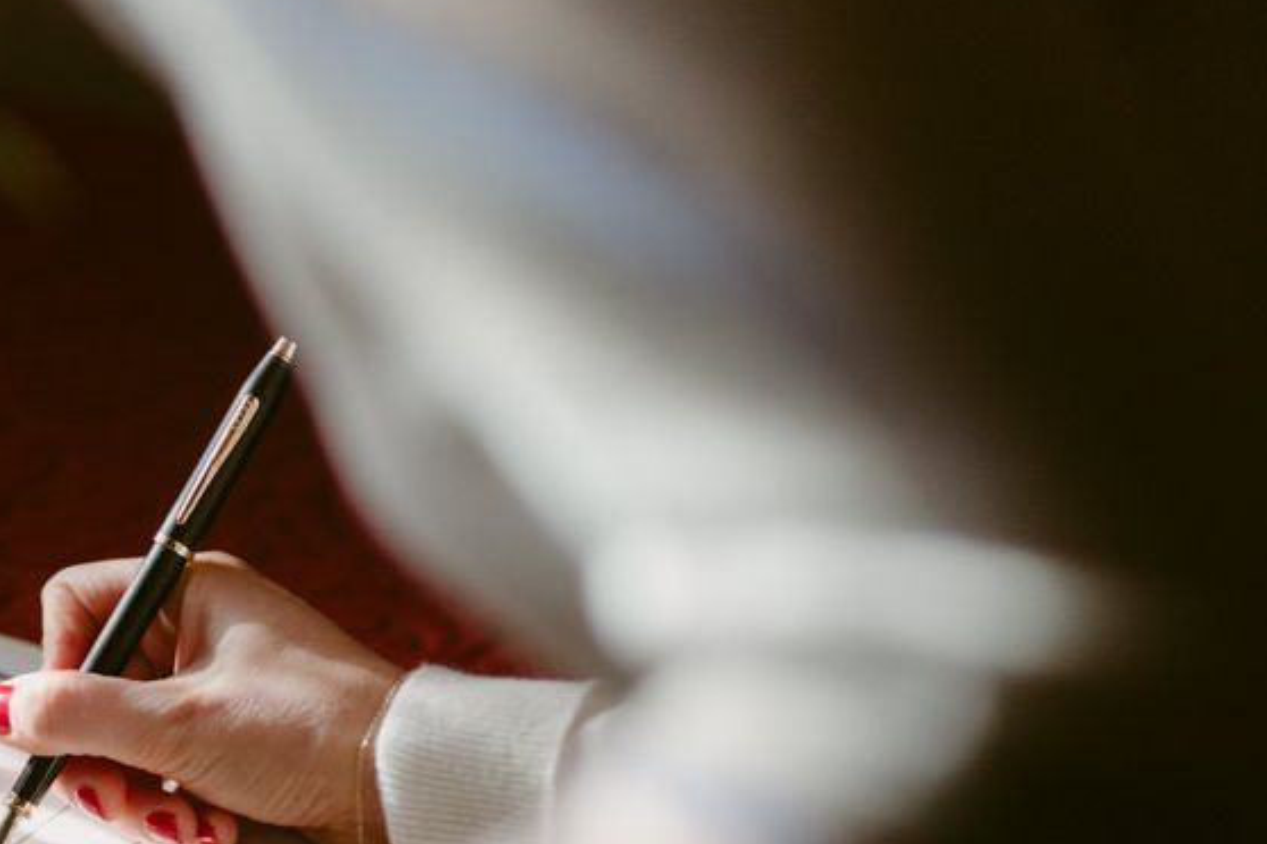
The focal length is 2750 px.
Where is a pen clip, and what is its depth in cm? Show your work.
Pixel: (212, 461)
Edge pixels: (162, 538), (253, 395)
Span in the image = √((253 - 162)² + (538 - 395)²) = 169 px
Real span ≈ 3.9 cm
Distance from the camera = focal length · real span / span in the image = 2750 · 3.9 / 169 = 63.5 cm
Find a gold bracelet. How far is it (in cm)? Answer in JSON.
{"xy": [368, 767], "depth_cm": 59.3}
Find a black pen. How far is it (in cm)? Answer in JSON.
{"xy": [166, 559], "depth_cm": 61.9}
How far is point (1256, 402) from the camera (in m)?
0.394
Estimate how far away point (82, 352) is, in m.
0.779
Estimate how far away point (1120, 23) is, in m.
0.389
